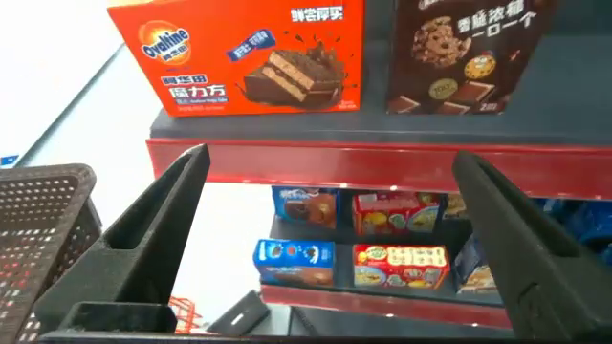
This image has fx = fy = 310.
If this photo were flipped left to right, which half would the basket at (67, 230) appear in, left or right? Right.
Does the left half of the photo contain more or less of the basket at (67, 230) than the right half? More.
